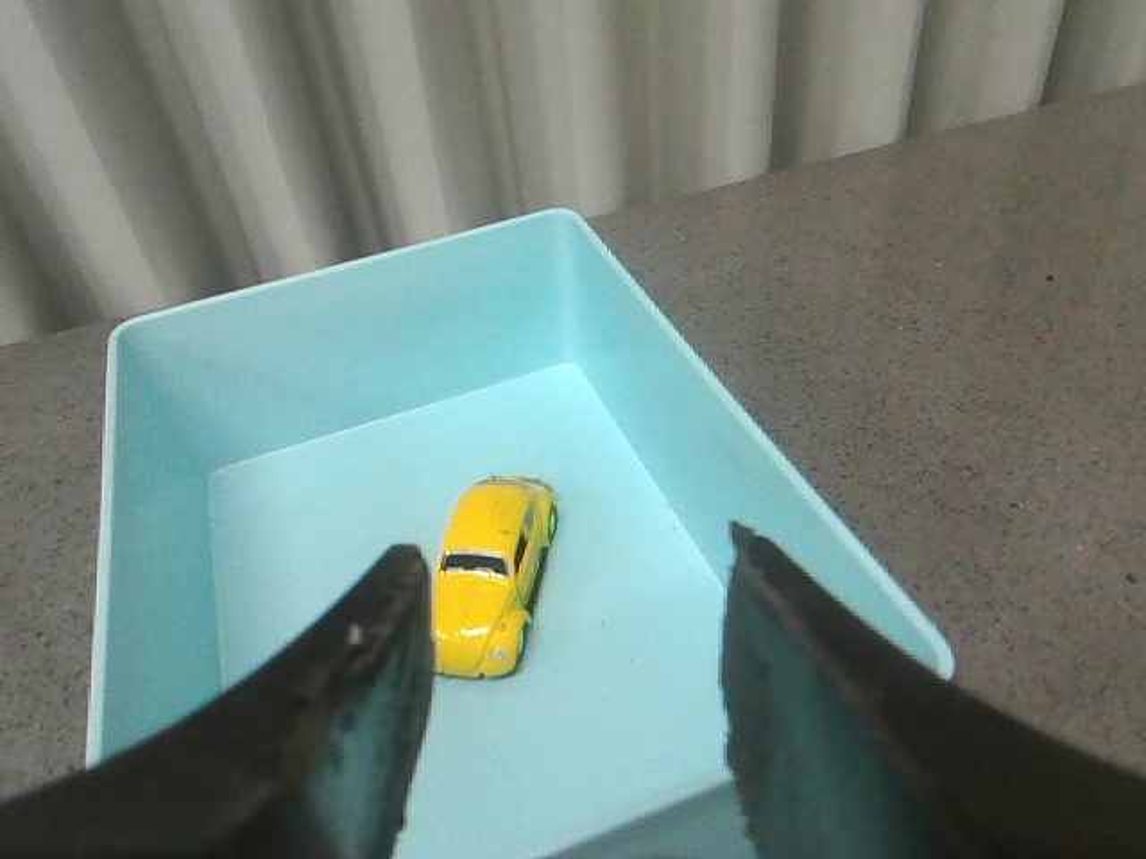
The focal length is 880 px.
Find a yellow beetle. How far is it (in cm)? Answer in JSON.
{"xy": [487, 577], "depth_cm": 36.4}
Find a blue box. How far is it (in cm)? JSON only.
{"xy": [699, 383], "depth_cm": 35.7}
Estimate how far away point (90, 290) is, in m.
0.613
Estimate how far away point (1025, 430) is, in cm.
46.4
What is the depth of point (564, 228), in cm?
45.5
